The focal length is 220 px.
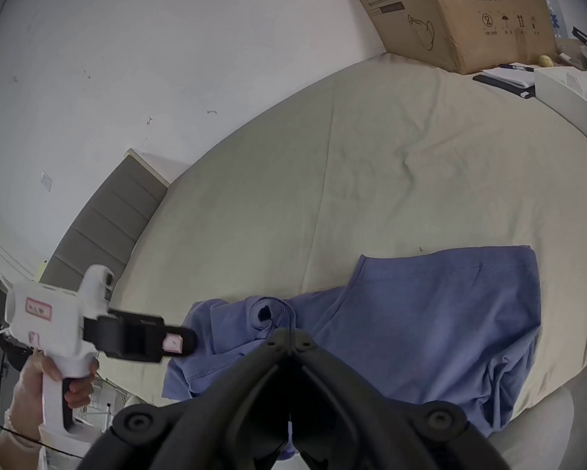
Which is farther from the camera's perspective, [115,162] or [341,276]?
[115,162]

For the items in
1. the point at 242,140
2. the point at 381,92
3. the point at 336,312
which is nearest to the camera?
the point at 336,312

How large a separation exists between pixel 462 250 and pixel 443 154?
160 millimetres

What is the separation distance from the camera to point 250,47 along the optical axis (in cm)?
75.8

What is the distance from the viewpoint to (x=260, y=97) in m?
0.954

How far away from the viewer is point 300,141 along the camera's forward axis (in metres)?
0.508

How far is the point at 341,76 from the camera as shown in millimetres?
734

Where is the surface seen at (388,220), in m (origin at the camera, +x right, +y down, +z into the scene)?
(0.115, -0.018, 0.251)

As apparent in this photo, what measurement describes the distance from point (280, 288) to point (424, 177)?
243 mm

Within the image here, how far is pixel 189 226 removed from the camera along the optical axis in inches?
22.95

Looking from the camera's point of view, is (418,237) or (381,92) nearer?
(418,237)

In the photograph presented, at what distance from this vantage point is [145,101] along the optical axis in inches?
34.84

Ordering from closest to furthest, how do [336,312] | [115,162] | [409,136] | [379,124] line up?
[336,312] < [409,136] < [379,124] < [115,162]

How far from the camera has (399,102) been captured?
1.293 ft

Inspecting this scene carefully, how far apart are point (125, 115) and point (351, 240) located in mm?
1444

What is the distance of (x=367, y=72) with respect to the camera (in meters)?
0.631

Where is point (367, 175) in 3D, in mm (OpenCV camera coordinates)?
(113, -91, 314)

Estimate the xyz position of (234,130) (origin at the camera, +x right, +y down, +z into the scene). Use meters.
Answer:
(-0.319, -0.571, 1.081)

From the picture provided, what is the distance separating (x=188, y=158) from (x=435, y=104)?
128.6 cm

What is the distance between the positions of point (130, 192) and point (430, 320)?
4.534ft

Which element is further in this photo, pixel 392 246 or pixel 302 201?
pixel 302 201

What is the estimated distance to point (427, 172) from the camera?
256 millimetres

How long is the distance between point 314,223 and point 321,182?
8.8cm
